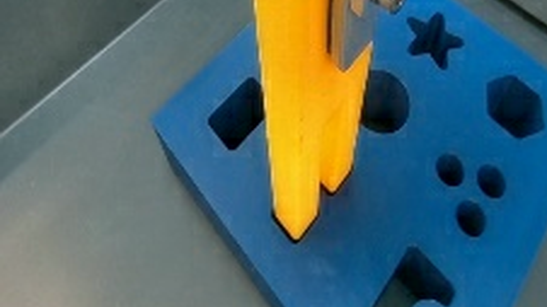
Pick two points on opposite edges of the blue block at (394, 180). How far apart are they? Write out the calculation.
Real size ≈ 23.5 cm
Edges: (268, 298), (529, 56)
Size in pixels = √((529 − 268)² + (298 − 56)²) = 356 px
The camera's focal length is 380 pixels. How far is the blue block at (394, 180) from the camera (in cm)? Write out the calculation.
Depth = focal length × real size ÷ size in pixels = 380 × 23.5 ÷ 356 = 25.1 cm
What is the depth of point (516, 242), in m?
0.226
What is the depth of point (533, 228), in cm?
23.0
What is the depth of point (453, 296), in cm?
21.4
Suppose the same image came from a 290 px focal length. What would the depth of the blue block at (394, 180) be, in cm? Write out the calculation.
Depth = focal length × real size ÷ size in pixels = 290 × 23.5 ÷ 356 = 19.1 cm
